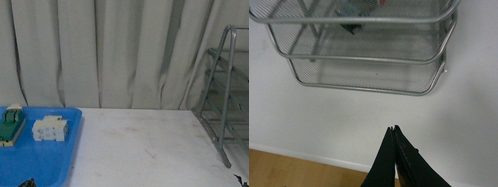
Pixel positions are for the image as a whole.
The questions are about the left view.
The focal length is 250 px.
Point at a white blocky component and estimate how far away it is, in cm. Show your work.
Pixel: (50, 129)
Opposite edges: (32, 128), (67, 128)
Apparent span = 67 - 32 = 35 px
Physical span ≈ 8.1 cm
Depth = focal length * physical span / apparent span = 250 * 8.1 / 35 = 57.9 cm
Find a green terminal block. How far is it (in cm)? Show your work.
Pixel: (9, 132)
Opposite edges: (1, 123), (20, 132)
Apparent span = sqrt((20 - 1)^2 + (132 - 123)^2) = 21 px
Physical span ≈ 5.3 cm
Depth = focal length * physical span / apparent span = 250 * 5.3 / 21 = 63.1 cm
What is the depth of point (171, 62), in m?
0.67
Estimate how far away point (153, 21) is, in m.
0.60
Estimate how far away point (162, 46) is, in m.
0.64
